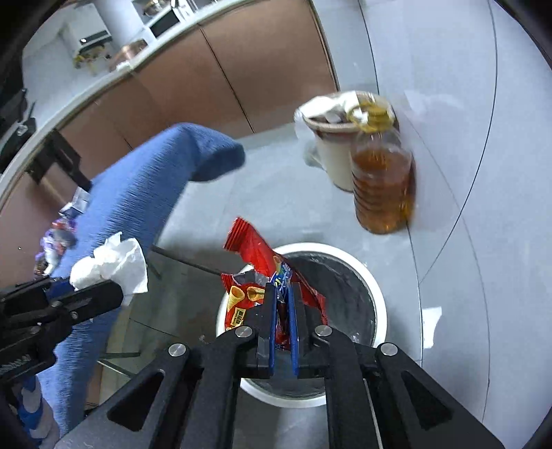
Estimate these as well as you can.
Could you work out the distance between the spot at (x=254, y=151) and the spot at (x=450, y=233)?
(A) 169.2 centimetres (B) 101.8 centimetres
B
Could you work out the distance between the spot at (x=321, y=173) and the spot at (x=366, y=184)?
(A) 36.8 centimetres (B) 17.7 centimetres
A
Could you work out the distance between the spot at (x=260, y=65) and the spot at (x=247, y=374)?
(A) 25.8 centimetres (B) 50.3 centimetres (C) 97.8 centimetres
C
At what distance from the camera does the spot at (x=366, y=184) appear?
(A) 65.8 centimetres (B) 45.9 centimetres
B
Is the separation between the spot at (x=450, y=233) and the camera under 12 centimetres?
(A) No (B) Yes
A
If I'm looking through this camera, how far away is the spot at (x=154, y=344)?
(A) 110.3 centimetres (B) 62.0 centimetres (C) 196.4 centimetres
B
